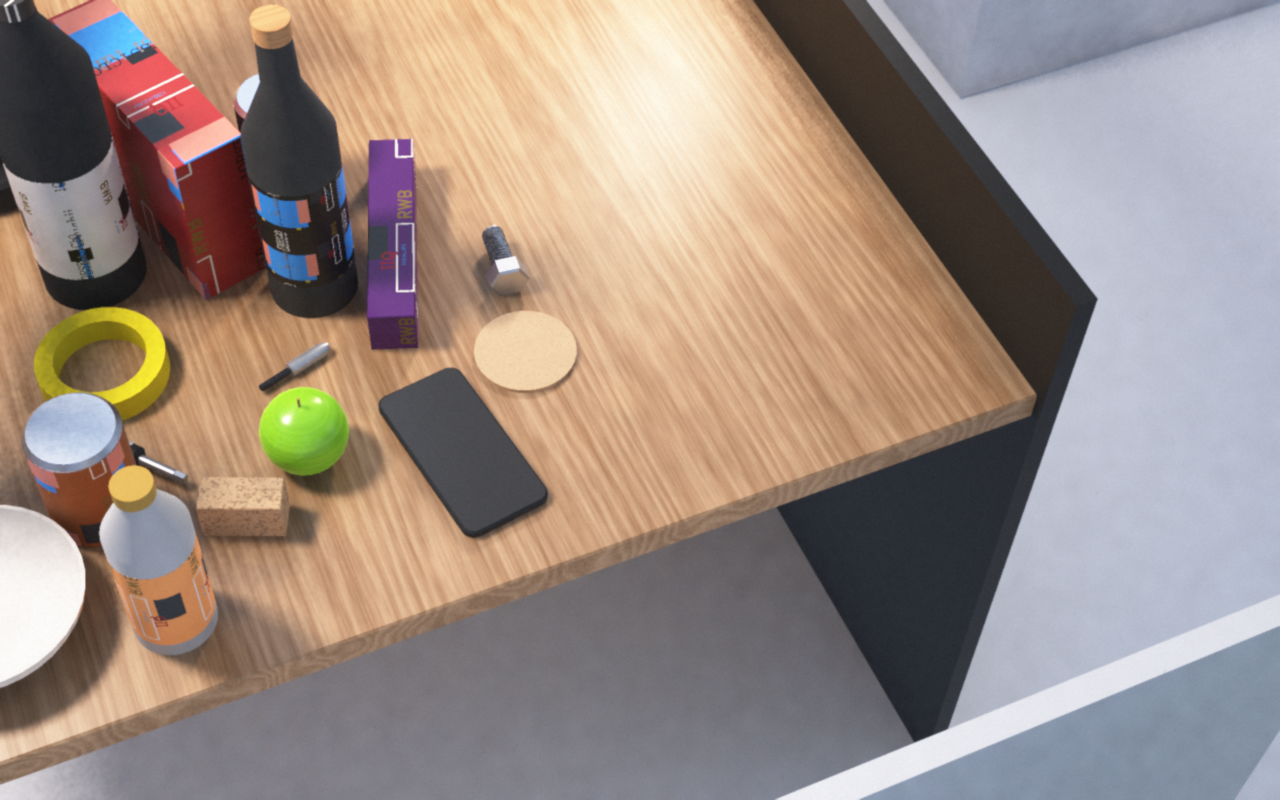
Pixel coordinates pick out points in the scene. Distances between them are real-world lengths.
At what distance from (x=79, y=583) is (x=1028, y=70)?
5.949ft

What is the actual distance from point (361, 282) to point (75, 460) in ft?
1.128

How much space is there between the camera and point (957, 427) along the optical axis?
5.032ft

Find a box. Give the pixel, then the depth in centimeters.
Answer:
(392, 245), 157.4 centimeters

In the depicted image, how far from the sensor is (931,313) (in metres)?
1.603

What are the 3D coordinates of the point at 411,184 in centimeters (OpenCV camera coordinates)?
(-20.2, -19.1, 161.9)

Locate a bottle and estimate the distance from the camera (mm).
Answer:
(296, 179), 1445 mm

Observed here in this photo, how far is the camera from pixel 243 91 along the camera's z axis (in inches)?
61.87

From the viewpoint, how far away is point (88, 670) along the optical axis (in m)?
1.363

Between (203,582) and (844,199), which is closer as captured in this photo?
(203,582)

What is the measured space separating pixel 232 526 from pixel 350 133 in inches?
17.92

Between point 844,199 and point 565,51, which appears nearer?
point 844,199

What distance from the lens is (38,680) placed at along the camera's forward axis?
1.357 metres

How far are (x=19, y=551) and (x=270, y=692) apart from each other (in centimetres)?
71.8

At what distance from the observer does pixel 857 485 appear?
1995 mm

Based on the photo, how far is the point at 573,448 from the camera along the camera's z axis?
4.926 ft

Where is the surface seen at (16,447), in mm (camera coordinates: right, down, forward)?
(-506, 39, 1485)

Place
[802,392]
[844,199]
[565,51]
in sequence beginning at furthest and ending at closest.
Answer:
[565,51], [844,199], [802,392]

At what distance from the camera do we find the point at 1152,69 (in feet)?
9.132
